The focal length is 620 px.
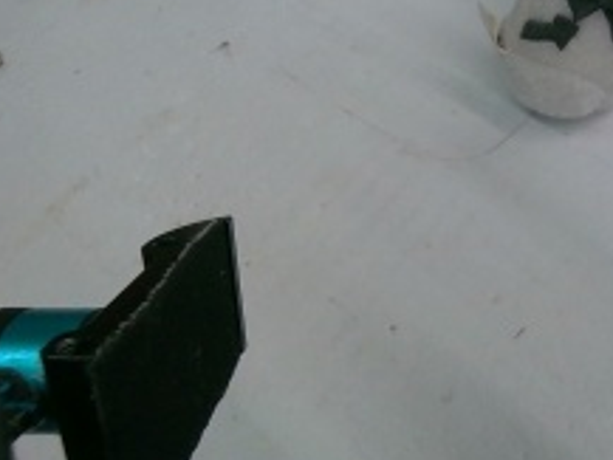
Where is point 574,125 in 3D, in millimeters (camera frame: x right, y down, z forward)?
(109, -43, 236)

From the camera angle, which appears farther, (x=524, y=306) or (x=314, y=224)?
(x=314, y=224)

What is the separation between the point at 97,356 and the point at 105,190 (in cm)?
24.4

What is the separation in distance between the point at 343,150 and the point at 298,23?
0.313ft

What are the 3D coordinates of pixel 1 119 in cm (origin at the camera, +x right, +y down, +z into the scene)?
(-16.0, -5.9, 36.1)

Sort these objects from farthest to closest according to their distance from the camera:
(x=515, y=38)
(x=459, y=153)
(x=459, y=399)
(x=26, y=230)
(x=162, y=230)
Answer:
1. (x=26, y=230)
2. (x=162, y=230)
3. (x=459, y=153)
4. (x=515, y=38)
5. (x=459, y=399)

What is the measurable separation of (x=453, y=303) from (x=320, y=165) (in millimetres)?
88

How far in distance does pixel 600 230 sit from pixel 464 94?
0.287 feet

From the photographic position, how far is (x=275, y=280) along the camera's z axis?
0.240 m

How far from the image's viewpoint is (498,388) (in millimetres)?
191

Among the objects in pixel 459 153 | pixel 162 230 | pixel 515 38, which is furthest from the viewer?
pixel 162 230

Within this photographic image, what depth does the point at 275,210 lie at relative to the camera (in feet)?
0.850

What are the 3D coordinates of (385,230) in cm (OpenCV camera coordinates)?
(3.1, 0.0, 23.6)

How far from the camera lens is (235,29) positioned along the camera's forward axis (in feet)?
1.110

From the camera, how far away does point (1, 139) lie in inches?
13.81

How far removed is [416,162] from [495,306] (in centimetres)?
7.3

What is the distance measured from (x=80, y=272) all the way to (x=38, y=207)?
53mm

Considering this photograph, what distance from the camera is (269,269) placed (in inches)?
9.61

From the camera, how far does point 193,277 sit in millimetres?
89

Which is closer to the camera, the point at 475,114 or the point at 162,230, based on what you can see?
the point at 475,114

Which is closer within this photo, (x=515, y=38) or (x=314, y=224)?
(x=515, y=38)

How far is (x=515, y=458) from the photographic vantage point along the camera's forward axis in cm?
17.7

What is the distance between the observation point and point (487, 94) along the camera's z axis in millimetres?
257
